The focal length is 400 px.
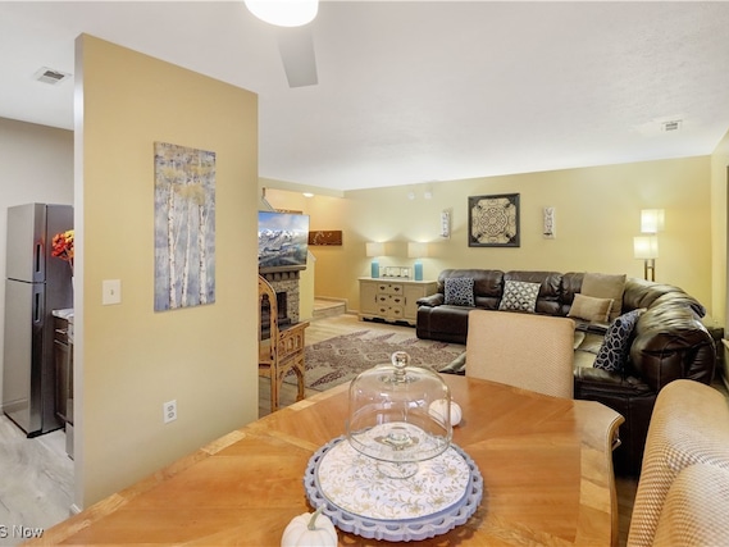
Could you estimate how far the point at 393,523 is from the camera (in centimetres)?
81

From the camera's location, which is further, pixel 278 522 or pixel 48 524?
pixel 48 524

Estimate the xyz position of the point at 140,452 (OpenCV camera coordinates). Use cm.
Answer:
(-120, 96, 220)

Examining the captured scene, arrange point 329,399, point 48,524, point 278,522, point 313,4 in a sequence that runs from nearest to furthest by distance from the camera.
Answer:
point 278,522, point 313,4, point 329,399, point 48,524

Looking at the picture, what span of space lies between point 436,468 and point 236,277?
199 cm

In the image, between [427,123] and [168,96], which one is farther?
[427,123]

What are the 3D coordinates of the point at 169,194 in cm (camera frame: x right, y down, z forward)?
(-108, -44, 227)

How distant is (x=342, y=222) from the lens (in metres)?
7.80

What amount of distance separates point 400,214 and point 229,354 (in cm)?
484

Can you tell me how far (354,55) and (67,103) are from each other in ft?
6.89

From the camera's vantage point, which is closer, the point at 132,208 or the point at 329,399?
the point at 329,399

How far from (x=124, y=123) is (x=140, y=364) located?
1252 millimetres

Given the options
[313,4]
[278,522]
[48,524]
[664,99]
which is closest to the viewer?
[278,522]

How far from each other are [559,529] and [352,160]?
4556 millimetres

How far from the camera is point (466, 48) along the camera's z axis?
2.06 metres

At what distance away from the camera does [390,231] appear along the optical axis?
23.4 ft

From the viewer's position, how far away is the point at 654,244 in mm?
4376

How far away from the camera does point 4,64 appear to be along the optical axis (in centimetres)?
228

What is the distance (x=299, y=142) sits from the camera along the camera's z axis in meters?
4.06

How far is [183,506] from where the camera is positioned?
2.99 ft

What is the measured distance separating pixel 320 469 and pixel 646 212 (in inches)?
192

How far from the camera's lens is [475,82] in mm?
2494

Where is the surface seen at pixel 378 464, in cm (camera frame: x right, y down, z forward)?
(4, 49, 102)
